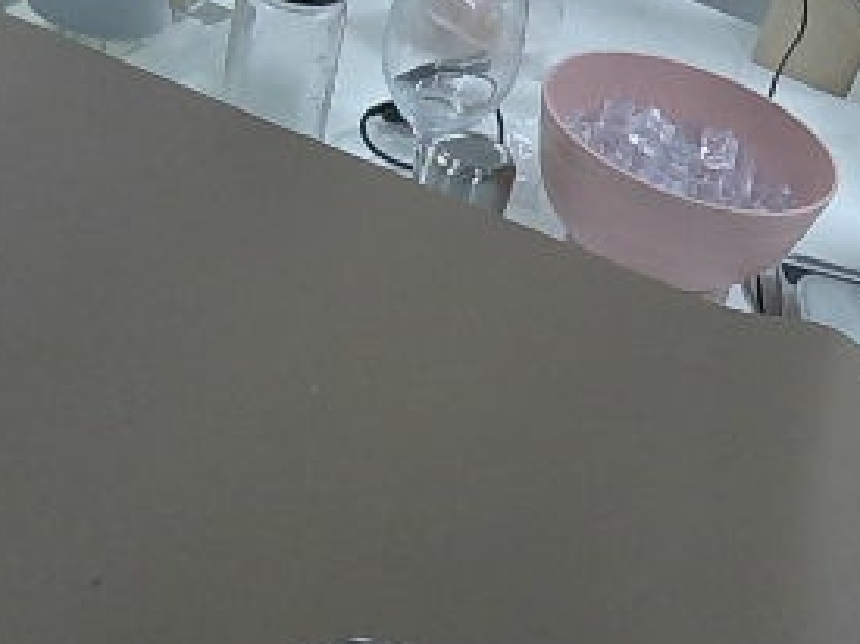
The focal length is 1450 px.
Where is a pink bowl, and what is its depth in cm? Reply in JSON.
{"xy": [636, 223], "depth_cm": 85.2}
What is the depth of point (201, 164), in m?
0.692
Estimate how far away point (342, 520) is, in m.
0.531
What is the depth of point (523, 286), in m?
0.692
